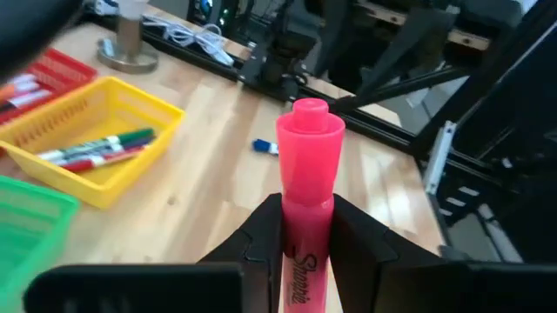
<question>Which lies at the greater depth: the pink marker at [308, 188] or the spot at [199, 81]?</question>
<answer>The spot at [199, 81], by depth.</answer>
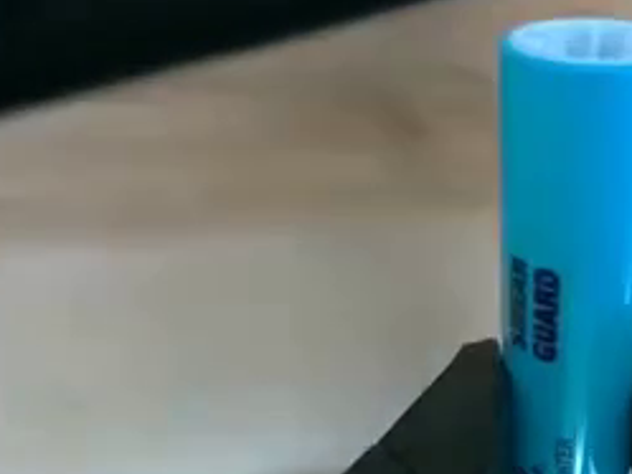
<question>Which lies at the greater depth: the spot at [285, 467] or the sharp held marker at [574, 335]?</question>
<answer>The spot at [285, 467], by depth.</answer>
